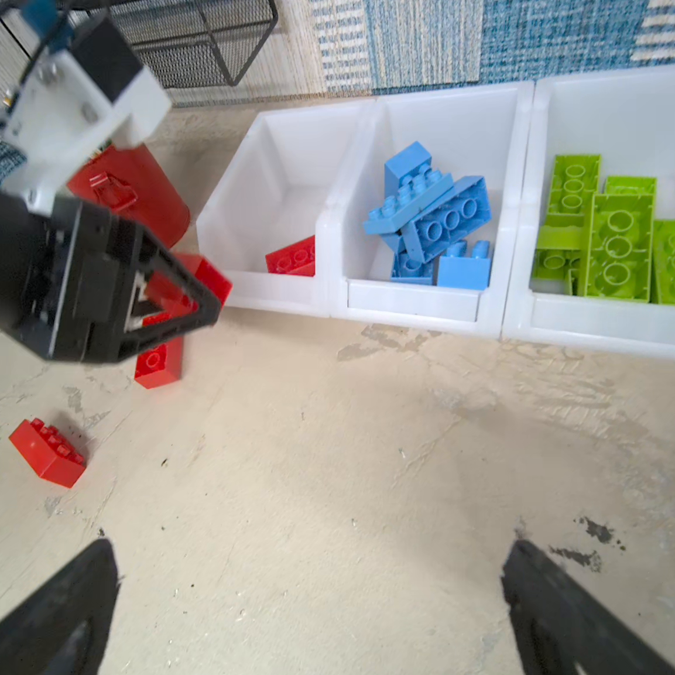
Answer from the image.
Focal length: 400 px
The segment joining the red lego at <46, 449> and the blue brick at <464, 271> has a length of 34.4cm.
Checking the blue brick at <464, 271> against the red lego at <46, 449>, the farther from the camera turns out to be the red lego.
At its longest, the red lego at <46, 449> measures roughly 6.9cm.
